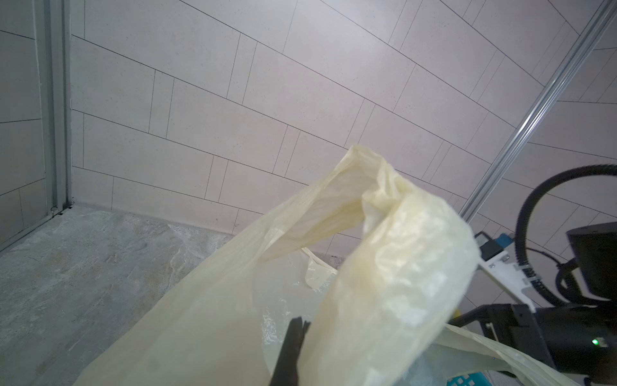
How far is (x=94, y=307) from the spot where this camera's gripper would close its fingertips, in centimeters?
40.2

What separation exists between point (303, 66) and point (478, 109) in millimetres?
562

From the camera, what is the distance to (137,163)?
52.3cm

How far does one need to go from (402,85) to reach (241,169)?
491mm

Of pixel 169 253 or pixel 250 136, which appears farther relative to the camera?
pixel 250 136

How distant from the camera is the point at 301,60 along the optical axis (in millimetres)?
517

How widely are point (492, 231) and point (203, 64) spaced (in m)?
1.00

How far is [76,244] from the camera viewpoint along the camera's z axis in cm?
40.7

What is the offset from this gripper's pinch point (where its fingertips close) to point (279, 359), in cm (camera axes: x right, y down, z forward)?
(-0.6, -0.2, -2.2)

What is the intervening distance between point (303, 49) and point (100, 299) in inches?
23.75

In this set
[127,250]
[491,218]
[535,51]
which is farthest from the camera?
[491,218]

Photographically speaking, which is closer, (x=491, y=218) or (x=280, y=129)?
(x=280, y=129)

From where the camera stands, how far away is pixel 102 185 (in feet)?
1.72

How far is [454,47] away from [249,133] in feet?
1.93

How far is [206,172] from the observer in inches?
22.27

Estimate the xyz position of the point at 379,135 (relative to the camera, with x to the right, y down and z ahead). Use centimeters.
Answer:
(23.1, -18.3, 63.1)

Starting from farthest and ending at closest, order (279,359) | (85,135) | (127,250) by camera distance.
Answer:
(85,135) > (127,250) > (279,359)

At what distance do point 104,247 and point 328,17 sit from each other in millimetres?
660

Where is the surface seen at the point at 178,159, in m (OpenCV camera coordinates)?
(-0.305, -0.102, 0.540)

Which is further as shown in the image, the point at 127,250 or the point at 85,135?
the point at 85,135

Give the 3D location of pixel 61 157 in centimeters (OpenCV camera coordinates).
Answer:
(-51.4, -9.2, 46.3)

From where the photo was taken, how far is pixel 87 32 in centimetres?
41.6

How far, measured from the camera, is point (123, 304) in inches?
13.61

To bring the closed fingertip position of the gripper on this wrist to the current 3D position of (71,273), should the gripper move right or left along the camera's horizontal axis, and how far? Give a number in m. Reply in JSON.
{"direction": "left", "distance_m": 0.379}

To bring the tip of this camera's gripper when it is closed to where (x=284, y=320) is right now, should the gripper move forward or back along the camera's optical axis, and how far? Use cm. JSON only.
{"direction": "forward", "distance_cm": 27.7}

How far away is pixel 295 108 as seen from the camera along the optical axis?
553mm

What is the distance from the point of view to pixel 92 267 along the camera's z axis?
0.38 metres
